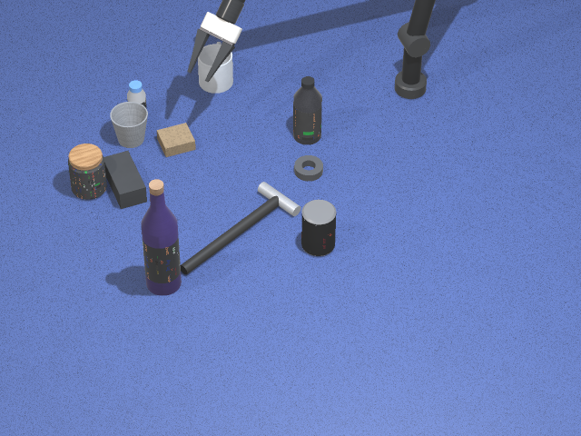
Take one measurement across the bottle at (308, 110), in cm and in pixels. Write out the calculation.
Real size ≈ 6.5 cm
Opposite edges: (293, 110), (321, 110)
Size in the image = 321 − 293 = 28 px
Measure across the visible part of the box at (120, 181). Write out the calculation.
Real size ≈ 6.8 cm
Opposite edges: (111, 186), (138, 173)
Size in the image = √((138 − 111)² + (186 − 173)²) = 30 px
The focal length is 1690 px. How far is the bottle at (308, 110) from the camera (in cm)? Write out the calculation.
Distance from the camera = focal length × real size ÷ size in the image = 1690 × 6.5 ÷ 28 = 392.3 cm
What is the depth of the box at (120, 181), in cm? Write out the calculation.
Distance from the camera = focal length × real size ÷ size in the image = 1690 × 6.8 ÷ 30 = 383.1 cm
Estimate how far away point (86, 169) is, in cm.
374.9
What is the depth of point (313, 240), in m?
3.665
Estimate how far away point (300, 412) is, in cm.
341.4
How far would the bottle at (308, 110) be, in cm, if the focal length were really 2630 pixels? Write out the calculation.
Distance from the camera = focal length × real size ÷ size in the image = 2630 × 6.5 ÷ 28 = 610.5 cm
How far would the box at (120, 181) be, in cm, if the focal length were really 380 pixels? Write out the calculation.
Distance from the camera = focal length × real size ÷ size in the image = 380 × 6.8 ÷ 30 = 86.1 cm
